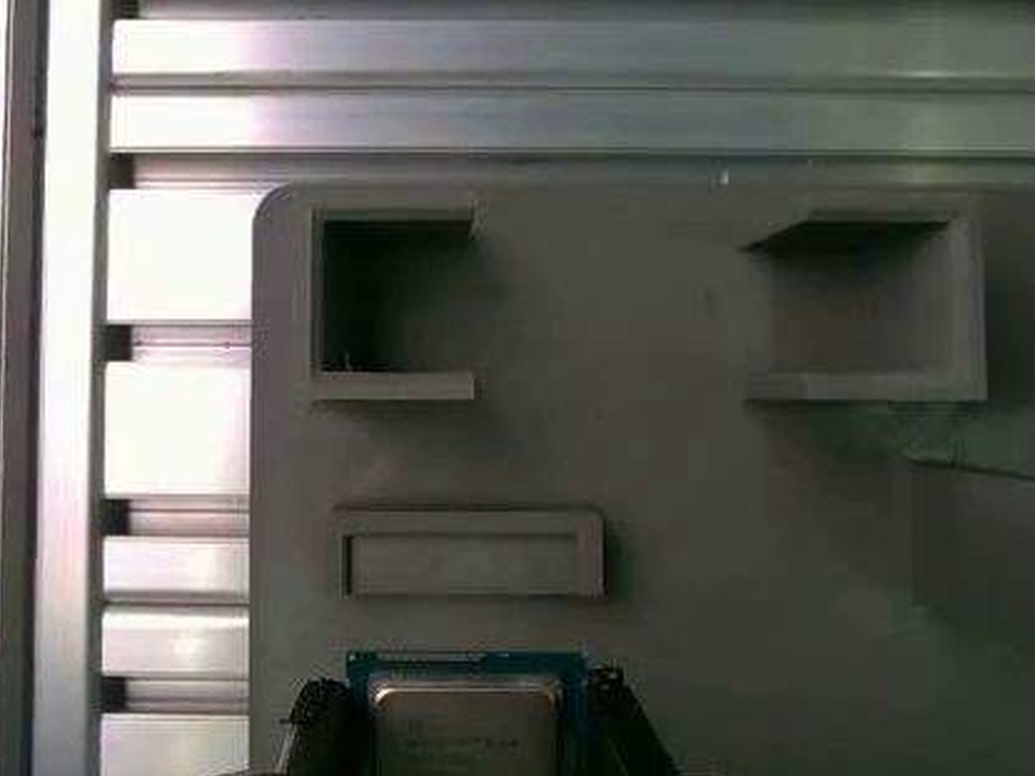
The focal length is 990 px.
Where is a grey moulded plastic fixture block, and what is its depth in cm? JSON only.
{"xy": [876, 283], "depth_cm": 20.7}
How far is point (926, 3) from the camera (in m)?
0.23
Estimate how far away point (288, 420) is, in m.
0.22
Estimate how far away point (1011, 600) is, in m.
0.18
